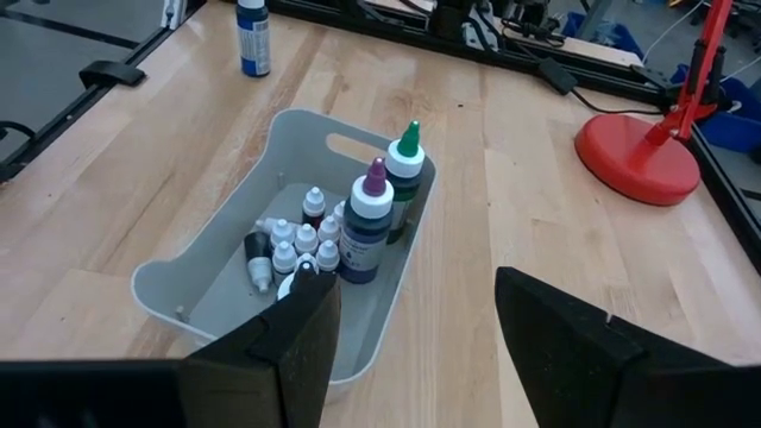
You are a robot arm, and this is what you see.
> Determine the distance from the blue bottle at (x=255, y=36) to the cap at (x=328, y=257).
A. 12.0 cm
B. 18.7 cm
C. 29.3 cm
C.
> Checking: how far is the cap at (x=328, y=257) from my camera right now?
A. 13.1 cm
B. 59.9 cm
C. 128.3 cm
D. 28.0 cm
D.
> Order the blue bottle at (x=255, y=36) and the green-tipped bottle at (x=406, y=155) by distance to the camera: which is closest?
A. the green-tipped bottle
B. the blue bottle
A.
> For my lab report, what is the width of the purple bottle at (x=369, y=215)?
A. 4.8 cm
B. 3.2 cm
B.
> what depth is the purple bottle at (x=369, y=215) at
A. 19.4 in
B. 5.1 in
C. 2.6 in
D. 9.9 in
D.
